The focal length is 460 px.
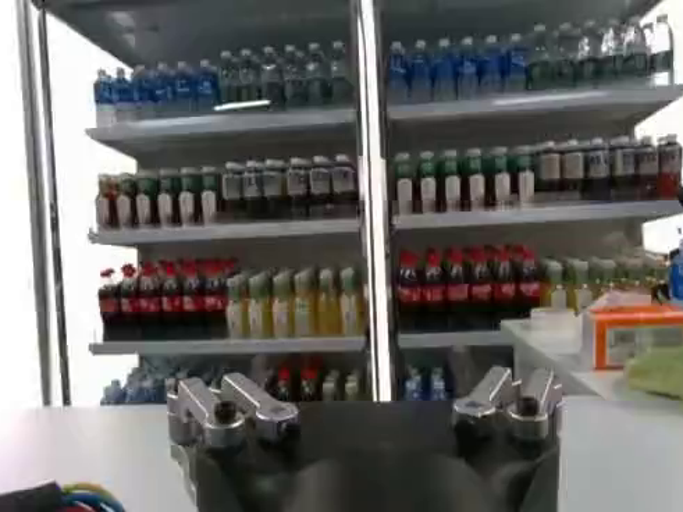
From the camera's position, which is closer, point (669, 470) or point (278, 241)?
point (669, 470)

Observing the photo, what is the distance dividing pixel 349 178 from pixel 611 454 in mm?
1115

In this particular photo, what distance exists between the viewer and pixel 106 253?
2169 mm

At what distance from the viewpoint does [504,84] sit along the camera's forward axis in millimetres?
1432

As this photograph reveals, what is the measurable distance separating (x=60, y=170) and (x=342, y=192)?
1.528m

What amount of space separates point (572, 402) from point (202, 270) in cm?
120.9

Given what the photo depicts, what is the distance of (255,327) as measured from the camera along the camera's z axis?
1446 mm

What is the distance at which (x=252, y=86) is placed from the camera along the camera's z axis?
1498 millimetres

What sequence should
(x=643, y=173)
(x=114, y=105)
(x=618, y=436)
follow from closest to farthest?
(x=618, y=436)
(x=643, y=173)
(x=114, y=105)

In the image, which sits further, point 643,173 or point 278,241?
point 278,241

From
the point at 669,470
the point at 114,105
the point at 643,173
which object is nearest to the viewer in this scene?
the point at 669,470

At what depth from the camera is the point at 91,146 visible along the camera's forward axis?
2176 millimetres

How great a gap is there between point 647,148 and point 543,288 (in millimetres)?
516

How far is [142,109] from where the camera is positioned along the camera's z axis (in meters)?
1.548

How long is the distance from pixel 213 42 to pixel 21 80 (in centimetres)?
111.3

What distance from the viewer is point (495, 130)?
158.3 cm

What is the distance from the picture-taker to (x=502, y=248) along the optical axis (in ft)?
4.877

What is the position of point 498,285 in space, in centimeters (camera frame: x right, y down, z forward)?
(46.9, 8.9, 136.5)

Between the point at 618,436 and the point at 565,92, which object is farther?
the point at 565,92

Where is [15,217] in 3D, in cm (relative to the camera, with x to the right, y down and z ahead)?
(-156.6, -18.3, 222.9)

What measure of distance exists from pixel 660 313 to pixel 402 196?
801 mm

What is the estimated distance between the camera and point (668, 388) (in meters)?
0.607

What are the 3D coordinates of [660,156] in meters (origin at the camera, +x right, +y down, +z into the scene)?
(0.941, -0.293, 1.336)
